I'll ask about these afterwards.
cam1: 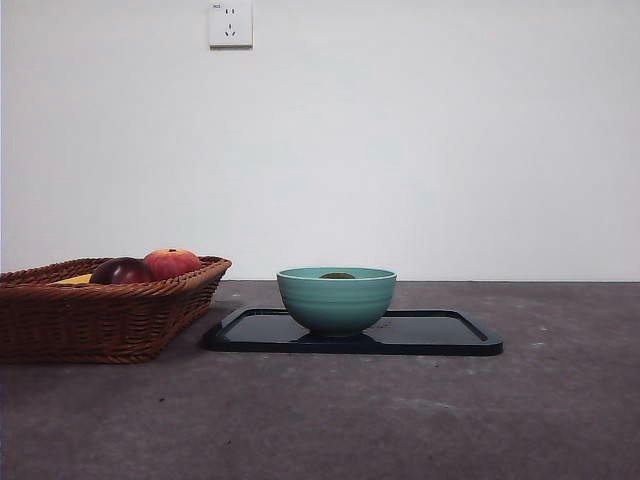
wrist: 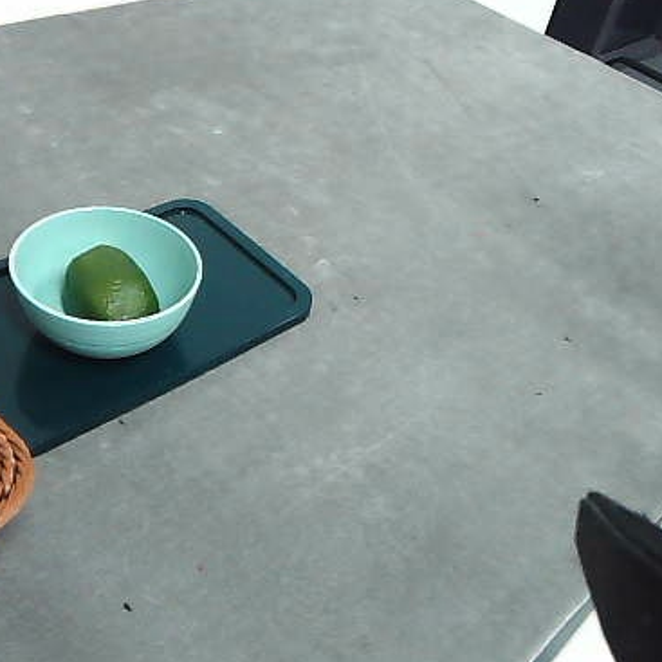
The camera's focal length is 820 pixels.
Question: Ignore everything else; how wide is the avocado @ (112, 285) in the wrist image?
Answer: I'd estimate 57 mm.

